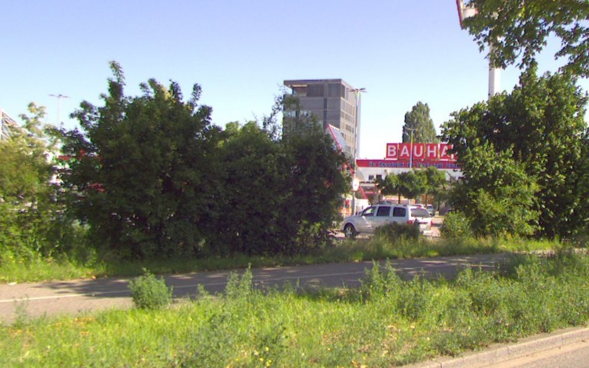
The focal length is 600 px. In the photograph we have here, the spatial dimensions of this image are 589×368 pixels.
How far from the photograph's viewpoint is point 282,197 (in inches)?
583

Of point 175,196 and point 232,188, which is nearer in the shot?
point 175,196

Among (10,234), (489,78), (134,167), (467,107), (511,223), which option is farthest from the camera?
(489,78)

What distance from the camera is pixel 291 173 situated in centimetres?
1548

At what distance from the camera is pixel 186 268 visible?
12435mm

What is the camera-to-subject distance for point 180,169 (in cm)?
1318

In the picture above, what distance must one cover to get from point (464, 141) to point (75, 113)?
53.7 ft

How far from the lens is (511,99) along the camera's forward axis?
22.8 meters

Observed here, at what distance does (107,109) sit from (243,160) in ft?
11.4

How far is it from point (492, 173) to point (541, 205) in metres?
2.85

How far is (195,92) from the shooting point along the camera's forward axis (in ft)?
48.4

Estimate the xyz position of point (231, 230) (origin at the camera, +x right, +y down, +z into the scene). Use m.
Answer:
(-1.50, 1.08, 14.57)

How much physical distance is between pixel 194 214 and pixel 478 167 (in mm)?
11434

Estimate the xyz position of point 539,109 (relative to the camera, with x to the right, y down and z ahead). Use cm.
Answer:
(923, -271, 2226)

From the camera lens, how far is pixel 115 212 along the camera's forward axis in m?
13.1

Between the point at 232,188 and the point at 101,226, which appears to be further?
the point at 232,188

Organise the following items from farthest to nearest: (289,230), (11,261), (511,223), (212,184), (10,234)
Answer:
(511,223), (289,230), (212,184), (10,234), (11,261)

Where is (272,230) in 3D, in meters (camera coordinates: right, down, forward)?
(-0.52, 1.07, 14.39)

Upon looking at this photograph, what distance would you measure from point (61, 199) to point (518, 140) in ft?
54.8

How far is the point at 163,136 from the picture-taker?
13.6m

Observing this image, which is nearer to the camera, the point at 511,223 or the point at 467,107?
the point at 511,223

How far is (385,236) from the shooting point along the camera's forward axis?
18.3m

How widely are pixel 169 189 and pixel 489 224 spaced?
1175cm
